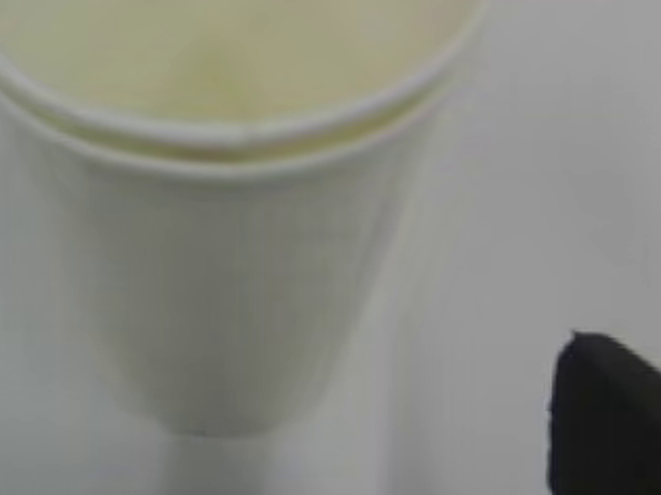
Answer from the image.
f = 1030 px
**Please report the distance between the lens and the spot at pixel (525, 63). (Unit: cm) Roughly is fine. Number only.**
24

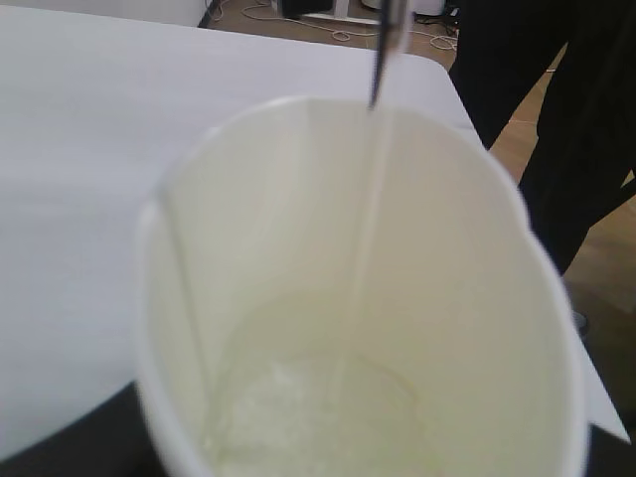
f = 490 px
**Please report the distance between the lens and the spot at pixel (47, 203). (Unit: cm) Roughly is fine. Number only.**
24

